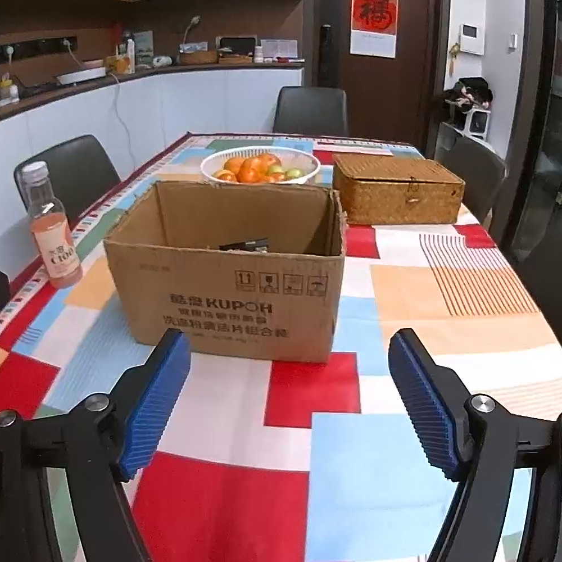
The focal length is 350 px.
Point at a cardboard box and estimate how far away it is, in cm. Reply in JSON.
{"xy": [270, 304], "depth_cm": 31.9}
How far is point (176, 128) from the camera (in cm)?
206.7
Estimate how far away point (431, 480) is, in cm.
23.8
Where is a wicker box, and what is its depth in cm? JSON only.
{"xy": [383, 190], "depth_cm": 62.0}
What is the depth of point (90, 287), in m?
0.465
